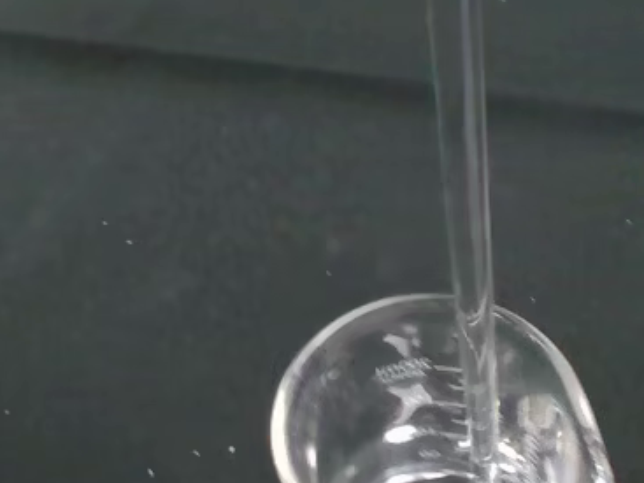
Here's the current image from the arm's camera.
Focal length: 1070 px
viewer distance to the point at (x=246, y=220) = 402 mm
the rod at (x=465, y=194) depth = 395 mm
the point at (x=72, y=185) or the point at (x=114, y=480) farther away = the point at (x=72, y=185)
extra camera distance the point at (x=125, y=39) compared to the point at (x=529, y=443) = 210 mm
